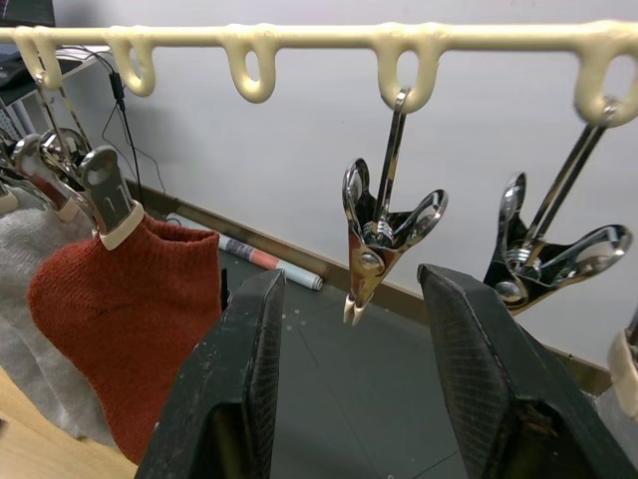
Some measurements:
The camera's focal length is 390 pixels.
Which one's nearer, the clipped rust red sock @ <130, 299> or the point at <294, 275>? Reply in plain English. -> Of the point at <294, 275> and the clipped rust red sock @ <130, 299>, the one nearer the lens is the clipped rust red sock @ <130, 299>.
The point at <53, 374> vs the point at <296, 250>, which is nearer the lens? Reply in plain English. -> Of the point at <53, 374> and the point at <296, 250>, the lower depth value goes to the point at <53, 374>.
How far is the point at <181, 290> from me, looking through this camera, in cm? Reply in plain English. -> Seen from the camera, the point at <181, 290> lies at a depth of 21.1 cm.
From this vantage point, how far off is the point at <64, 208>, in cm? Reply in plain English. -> From where the picture was taken, the point at <64, 208> is about 16.9 cm away.
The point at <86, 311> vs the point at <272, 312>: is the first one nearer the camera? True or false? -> False.
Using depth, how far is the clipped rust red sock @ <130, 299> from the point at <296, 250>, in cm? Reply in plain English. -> Between the clipped rust red sock @ <130, 299> and the point at <296, 250>, the distance is 108.7 cm.
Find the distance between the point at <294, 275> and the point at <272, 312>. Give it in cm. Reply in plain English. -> Measured in 3D, the distance from the point at <294, 275> to the point at <272, 312> is 119.9 cm.
